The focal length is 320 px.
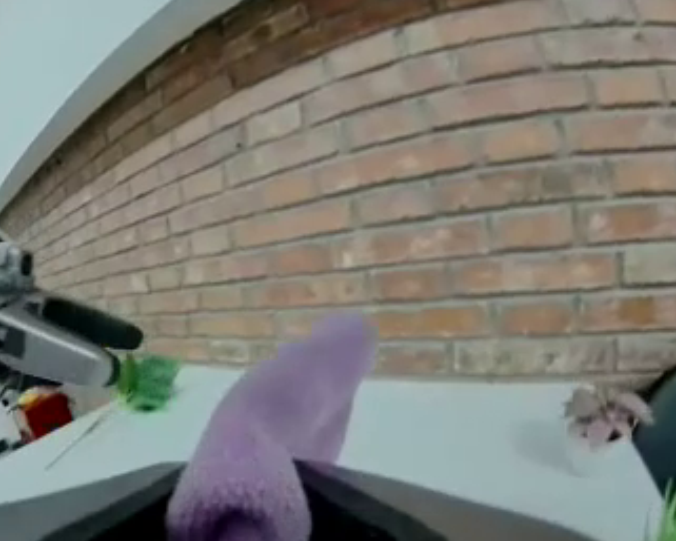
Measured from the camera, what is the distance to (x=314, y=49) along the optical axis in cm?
48.7

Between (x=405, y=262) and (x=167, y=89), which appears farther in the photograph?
(x=167, y=89)

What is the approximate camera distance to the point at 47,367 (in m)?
0.135

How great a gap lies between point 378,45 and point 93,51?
0.554m

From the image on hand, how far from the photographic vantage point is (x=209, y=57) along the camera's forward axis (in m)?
0.545

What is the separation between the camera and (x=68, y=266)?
2.711ft

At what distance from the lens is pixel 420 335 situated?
501mm

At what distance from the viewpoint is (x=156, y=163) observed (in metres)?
0.629

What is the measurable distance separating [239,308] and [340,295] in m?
0.213

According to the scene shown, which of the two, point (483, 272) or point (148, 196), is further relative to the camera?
point (148, 196)

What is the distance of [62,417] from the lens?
97.5 centimetres

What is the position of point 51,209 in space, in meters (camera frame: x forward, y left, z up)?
(0.826, 0.989, 0.251)

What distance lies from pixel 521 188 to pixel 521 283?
0.128m

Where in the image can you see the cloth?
[245, 527]

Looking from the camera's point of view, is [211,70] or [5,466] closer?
[5,466]

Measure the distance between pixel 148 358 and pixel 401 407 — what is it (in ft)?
1.438

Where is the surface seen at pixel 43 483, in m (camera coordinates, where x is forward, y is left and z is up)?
(0.239, 0.365, -0.279)

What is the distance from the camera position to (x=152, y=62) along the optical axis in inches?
23.21
